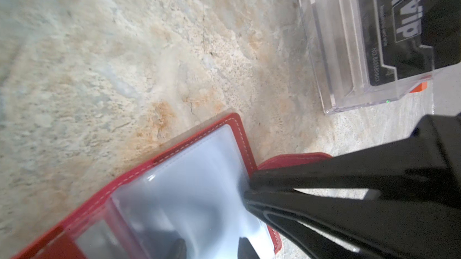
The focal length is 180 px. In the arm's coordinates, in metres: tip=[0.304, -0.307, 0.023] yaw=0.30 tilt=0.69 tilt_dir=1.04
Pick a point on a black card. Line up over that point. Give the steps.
Black card: pixel (419, 23)
Spot straight below the gripper: (201, 237)
Offset right in the image ≈ 0.150 m
Offset up in the image ≈ 0.129 m
Image right, in the arm's axes = (cos(yaw), sin(yaw)) = (cos(0.30), sin(0.30)) = (0.955, 0.296)
Image up, in the arm's axes = (-sin(yaw), cos(yaw)) = (-0.296, 0.955)
Move = offset right · image right + offset up · image up = 0.150 · (0.955, 0.296) + 0.129 · (-0.296, 0.955) = (0.105, 0.168) m
New position = tip + move = (0.304, -0.307) + (0.105, 0.168) = (0.409, -0.139) m
Distance to move = √(0.105² + 0.168²) = 0.198 m
Lined up to begin with (within 0.02 m)? 0.198 ≥ 0.02, so no
